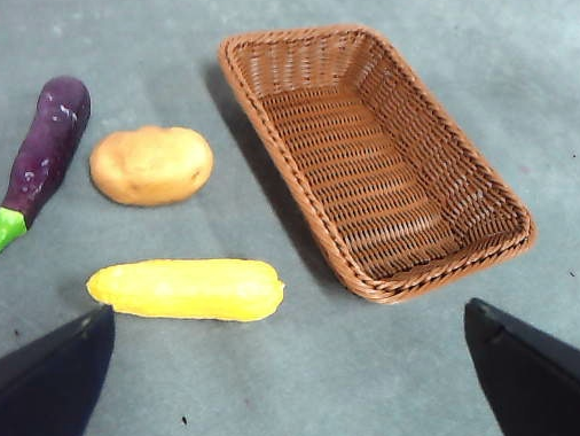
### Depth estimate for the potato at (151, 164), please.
0.391 m

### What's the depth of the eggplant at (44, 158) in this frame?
0.392 m

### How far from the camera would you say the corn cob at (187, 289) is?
0.356 m

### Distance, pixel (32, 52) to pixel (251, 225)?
0.271 m

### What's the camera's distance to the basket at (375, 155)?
0.522 m

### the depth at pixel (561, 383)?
0.094 m

